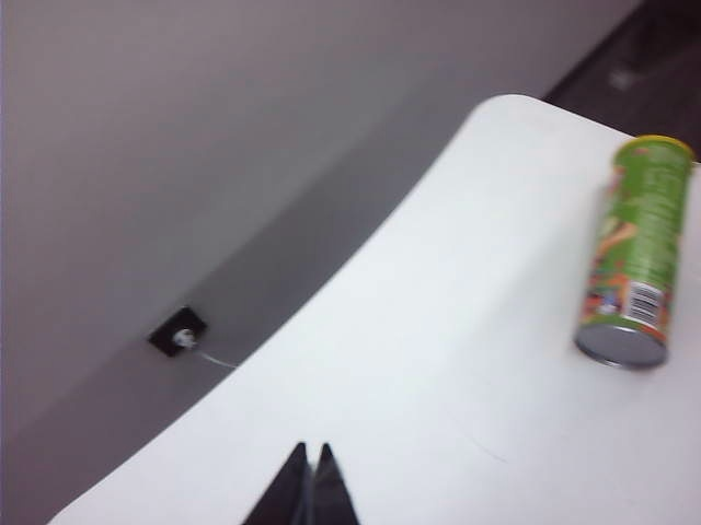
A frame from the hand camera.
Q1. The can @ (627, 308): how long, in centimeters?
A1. approx. 21.2 cm

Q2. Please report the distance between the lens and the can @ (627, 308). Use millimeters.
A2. approx. 382 mm

